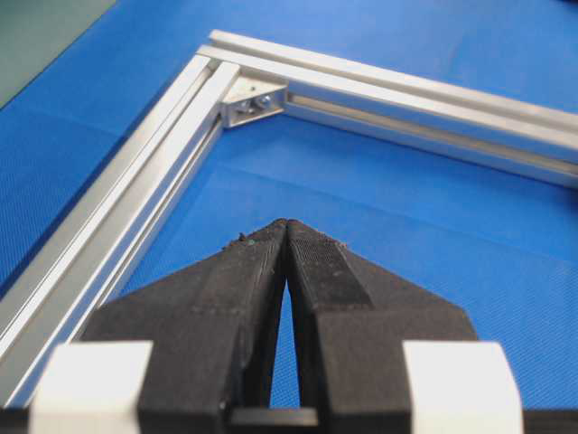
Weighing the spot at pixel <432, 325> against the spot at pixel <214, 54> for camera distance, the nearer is the spot at pixel <432, 325>.
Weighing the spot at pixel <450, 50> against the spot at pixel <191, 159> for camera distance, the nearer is the spot at pixel <191, 159>.
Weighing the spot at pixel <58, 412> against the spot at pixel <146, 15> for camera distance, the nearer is the spot at pixel <58, 412>.
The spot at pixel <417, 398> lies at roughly 6.3 centimeters from the camera.
